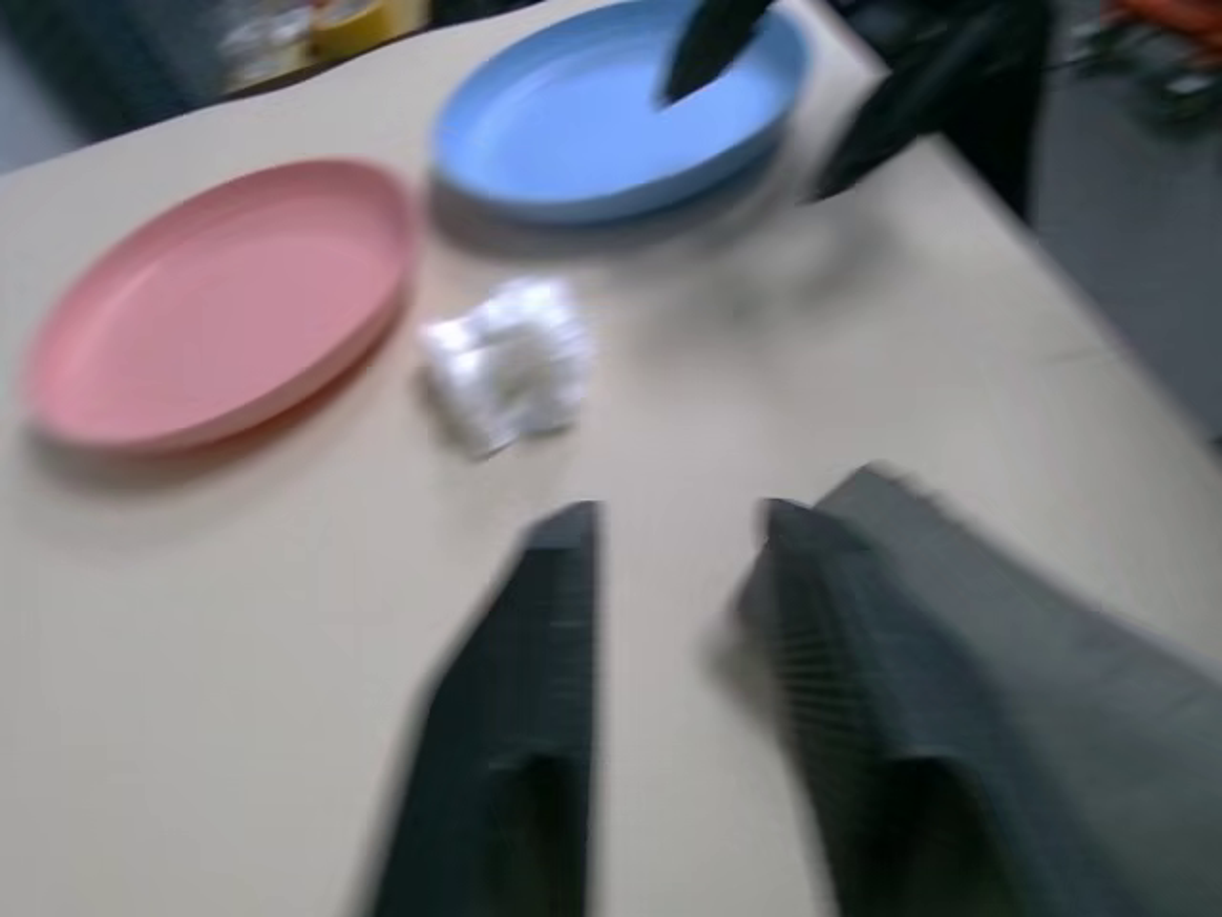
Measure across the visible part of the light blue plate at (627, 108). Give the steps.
Physical size: about 18.4 cm
Edges: (438, 156), (807, 64)
Size in the image = sqrt((807 - 438)^2 + (156 - 64)^2) = 380 px
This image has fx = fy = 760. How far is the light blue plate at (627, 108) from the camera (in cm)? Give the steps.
Distance = focal length * physical size / size in the image = 760 * 18.4 / 380 = 36.8 cm
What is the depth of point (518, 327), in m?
0.264
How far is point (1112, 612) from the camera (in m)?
0.187
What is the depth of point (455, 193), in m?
0.392
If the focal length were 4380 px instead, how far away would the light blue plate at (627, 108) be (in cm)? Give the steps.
Distance = focal length * physical size / size in the image = 4380 * 18.4 / 380 = 212.1 cm
